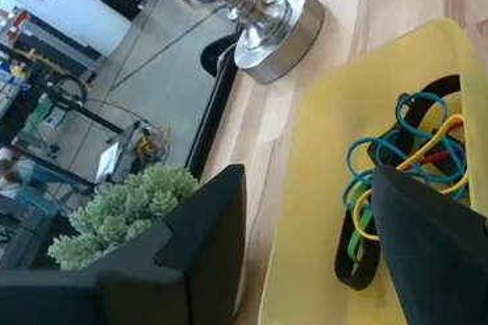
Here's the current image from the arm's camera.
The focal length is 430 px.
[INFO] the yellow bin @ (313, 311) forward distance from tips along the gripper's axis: 4 in
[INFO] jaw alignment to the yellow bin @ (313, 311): right: 1 in; down: 6 in
